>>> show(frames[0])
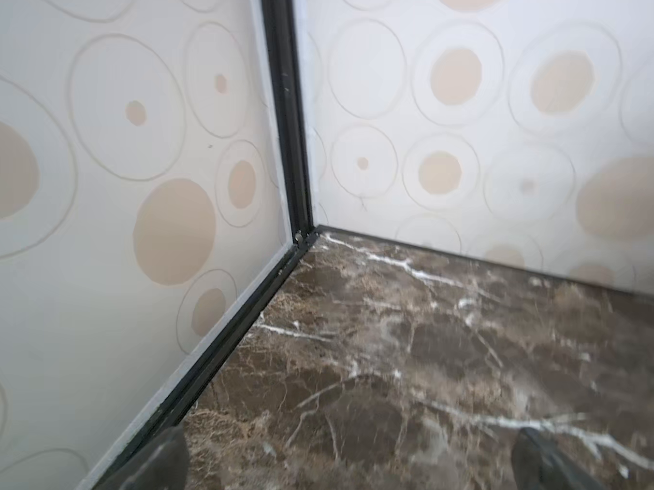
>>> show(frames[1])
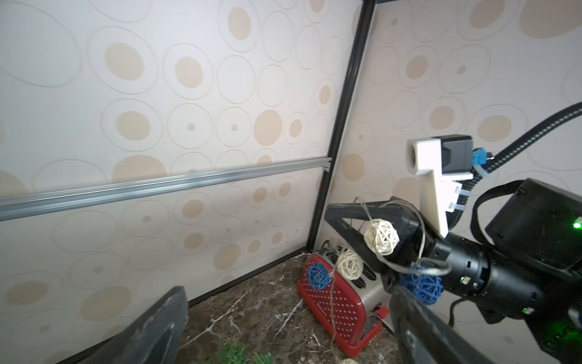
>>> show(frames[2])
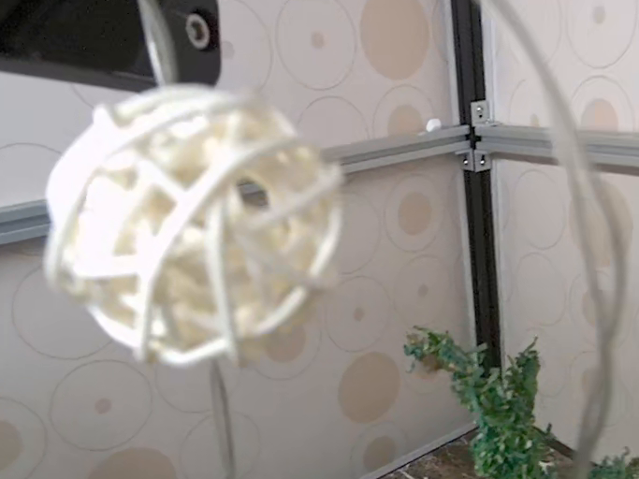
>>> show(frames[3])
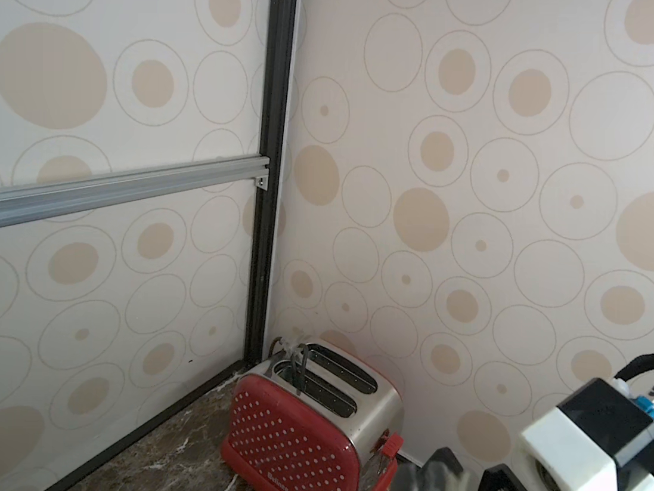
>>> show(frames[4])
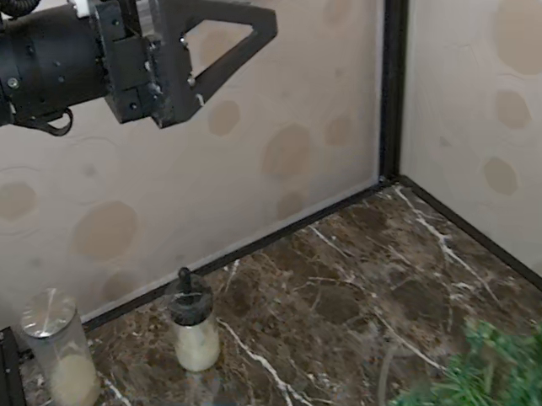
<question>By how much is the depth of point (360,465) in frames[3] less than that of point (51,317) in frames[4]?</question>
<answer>11.6 centimetres</answer>
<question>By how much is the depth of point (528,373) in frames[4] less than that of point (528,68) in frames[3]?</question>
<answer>19.9 centimetres</answer>
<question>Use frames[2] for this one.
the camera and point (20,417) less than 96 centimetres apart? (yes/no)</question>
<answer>Yes</answer>
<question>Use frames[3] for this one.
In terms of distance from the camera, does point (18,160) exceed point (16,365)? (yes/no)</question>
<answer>No</answer>
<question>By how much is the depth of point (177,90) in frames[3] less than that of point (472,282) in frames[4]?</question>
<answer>26.5 centimetres</answer>
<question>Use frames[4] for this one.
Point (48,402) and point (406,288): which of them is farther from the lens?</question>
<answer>Point (406,288)</answer>
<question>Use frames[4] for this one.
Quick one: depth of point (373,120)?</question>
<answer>About 108.1 centimetres</answer>
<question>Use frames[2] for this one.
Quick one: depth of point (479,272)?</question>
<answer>About 95.5 centimetres</answer>
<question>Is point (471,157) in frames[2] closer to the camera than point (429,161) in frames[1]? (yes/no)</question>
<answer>No</answer>
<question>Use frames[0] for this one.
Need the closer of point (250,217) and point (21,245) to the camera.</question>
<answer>Point (21,245)</answer>
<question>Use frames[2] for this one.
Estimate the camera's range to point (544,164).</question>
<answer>About 81.7 centimetres</answer>
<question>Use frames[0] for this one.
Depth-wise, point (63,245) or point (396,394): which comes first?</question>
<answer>Point (63,245)</answer>
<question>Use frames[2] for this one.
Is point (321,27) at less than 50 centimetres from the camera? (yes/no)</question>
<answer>No</answer>
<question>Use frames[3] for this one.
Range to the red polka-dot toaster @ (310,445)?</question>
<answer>About 58.8 centimetres</answer>
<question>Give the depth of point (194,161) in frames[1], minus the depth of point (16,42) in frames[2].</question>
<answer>41.7 centimetres</answer>
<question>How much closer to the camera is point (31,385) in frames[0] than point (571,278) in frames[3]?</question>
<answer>28.6 centimetres</answer>
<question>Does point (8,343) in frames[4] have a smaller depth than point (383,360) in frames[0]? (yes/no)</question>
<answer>No</answer>
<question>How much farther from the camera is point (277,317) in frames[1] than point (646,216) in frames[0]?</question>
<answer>31.7 centimetres</answer>
